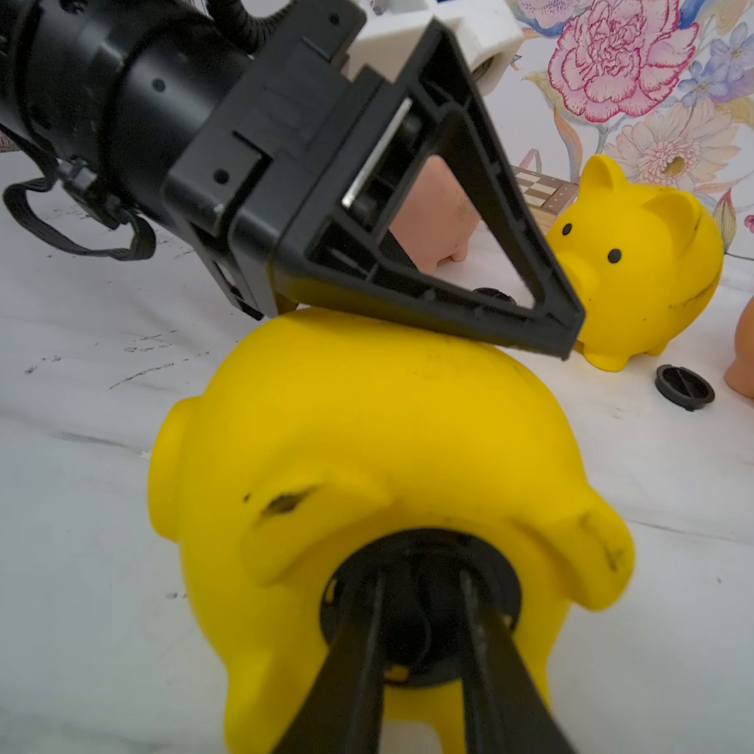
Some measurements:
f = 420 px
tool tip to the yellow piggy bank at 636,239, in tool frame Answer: right 4.7 inches, up 1.6 inches, forward 7.0 inches
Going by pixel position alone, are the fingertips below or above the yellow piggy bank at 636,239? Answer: below
